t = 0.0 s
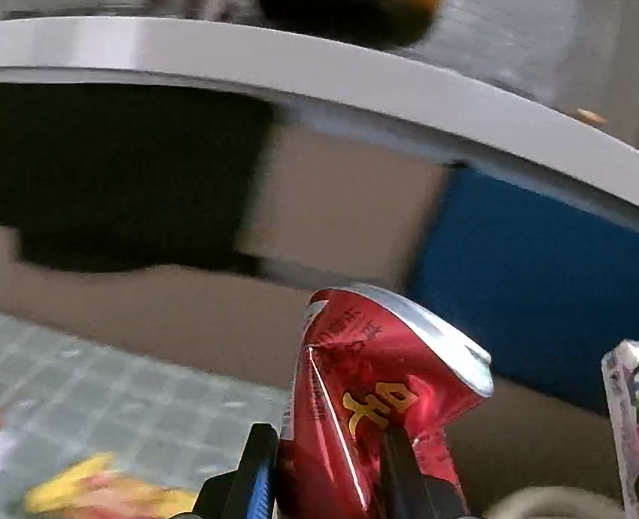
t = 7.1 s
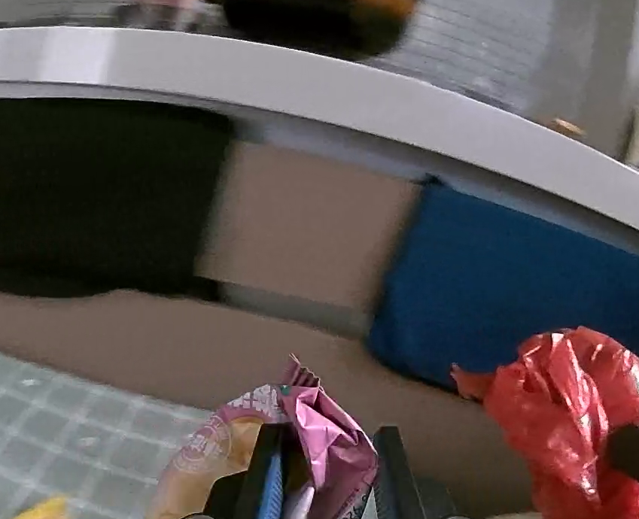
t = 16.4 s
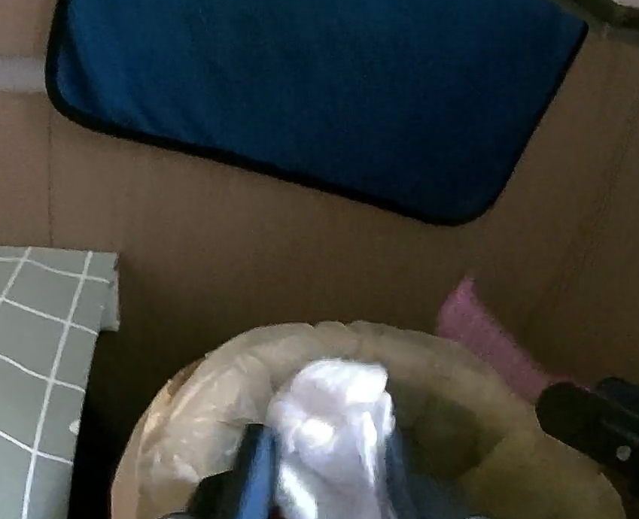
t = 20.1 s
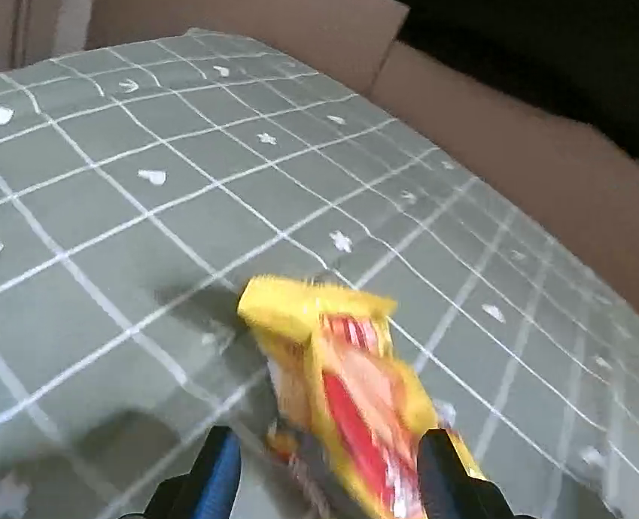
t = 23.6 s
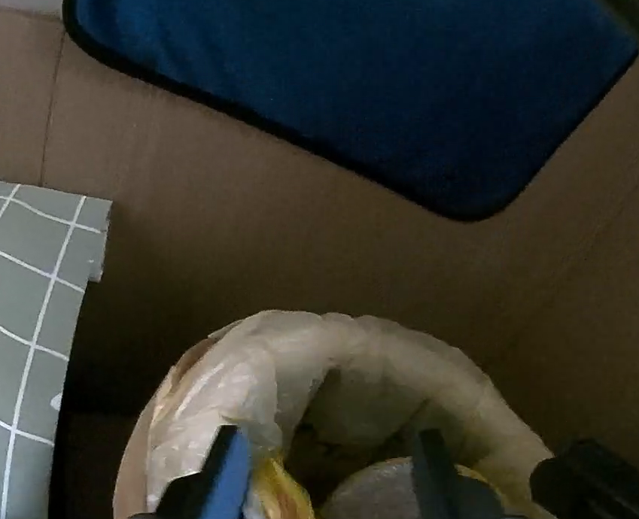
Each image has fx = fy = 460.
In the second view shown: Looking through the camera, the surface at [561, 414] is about 14 cm away.
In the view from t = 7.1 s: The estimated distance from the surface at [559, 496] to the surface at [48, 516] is 31 cm.
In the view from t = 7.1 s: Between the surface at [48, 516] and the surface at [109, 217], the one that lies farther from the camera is the surface at [109, 217].
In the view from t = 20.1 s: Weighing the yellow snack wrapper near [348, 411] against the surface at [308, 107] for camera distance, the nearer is the yellow snack wrapper near [348, 411].
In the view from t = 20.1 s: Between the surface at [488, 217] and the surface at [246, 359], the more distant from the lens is the surface at [488, 217].
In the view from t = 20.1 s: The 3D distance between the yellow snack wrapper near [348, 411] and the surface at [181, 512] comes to 8 cm.
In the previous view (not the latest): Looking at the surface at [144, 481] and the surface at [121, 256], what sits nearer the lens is the surface at [144, 481].
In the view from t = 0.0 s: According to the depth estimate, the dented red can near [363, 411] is 11 cm from the camera.
